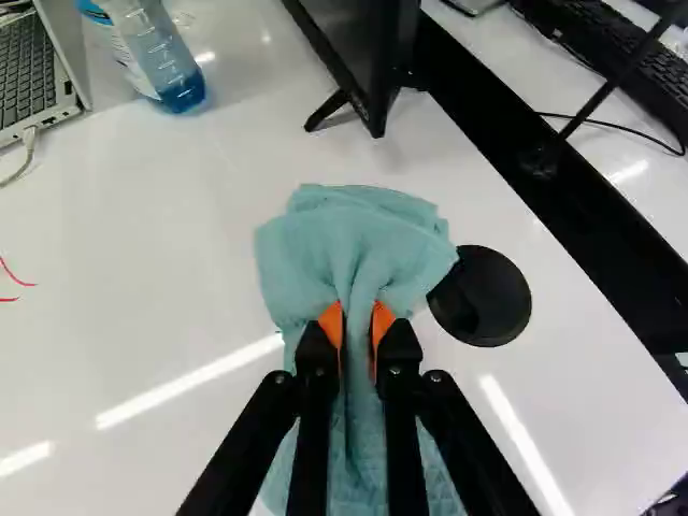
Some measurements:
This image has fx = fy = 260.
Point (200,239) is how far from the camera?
243 millimetres
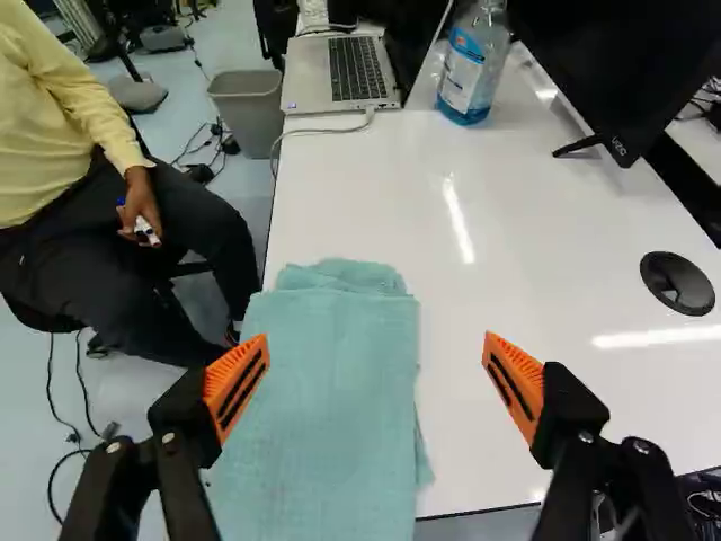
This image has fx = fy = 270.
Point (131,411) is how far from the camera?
960 millimetres
